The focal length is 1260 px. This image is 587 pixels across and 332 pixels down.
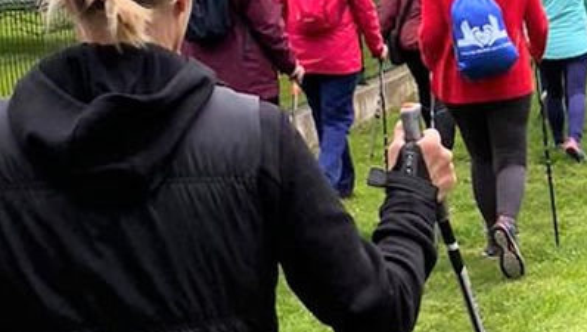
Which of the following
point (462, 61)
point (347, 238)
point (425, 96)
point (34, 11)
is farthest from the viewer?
point (425, 96)

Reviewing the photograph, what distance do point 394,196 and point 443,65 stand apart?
13.3ft

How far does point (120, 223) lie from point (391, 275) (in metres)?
0.53

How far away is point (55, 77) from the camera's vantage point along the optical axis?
219 centimetres

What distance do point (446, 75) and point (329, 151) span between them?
197 centimetres

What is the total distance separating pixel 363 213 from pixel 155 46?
6.45 metres

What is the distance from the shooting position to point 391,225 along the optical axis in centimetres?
252

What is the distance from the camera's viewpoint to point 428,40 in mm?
6569

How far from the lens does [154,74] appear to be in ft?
7.05

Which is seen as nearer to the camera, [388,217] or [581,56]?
[388,217]

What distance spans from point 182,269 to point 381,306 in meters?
0.37

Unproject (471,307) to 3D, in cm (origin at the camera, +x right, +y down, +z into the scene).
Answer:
(49, 39, 345)

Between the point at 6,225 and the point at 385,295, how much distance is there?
66cm

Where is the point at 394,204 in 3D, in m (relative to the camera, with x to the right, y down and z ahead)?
(0.21, 0.08, 2.58)

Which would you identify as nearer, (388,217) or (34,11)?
(388,217)

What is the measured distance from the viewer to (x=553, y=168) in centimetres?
980

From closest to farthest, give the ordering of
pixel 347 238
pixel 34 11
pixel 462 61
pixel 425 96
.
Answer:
pixel 347 238 < pixel 462 61 < pixel 34 11 < pixel 425 96

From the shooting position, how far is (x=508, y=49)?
245 inches

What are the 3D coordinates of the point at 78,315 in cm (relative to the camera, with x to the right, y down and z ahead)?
(-35, 25, 218)

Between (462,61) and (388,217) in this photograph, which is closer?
(388,217)

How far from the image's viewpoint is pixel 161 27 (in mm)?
2219

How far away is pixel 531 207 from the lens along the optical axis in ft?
28.6

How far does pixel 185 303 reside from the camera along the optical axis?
2.15 m
